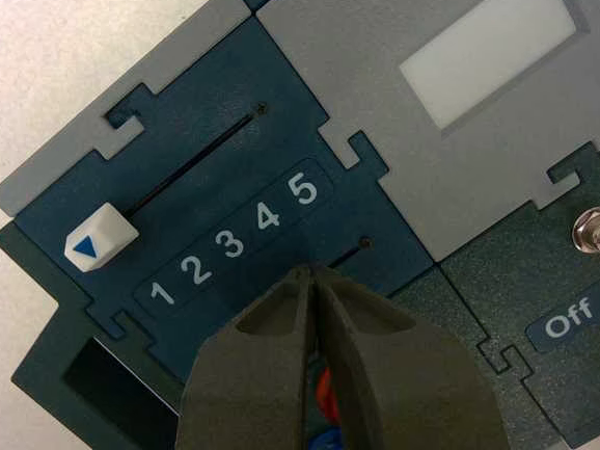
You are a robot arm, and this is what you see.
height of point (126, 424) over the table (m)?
Measured up from the table, point (126, 424) is at 0.083 m.

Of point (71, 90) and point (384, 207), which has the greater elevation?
Of point (71, 90) and point (384, 207), point (384, 207) is higher.

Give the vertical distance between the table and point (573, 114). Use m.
Point (573, 114) is 0.087 m above the table.

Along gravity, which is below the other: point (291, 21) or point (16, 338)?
Of point (291, 21) and point (16, 338), point (16, 338) is lower.

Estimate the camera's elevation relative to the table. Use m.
The camera is 0.224 m above the table.

